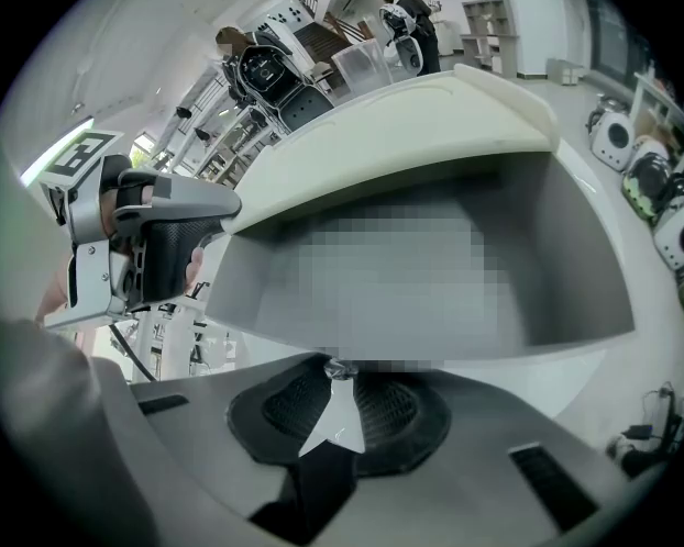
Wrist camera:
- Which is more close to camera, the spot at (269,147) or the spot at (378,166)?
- the spot at (378,166)
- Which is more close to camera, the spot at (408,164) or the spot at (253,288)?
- the spot at (408,164)
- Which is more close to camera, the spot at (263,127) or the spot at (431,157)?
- the spot at (431,157)
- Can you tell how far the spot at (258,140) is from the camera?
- 191.2 centimetres
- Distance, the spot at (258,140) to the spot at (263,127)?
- 32.2 centimetres
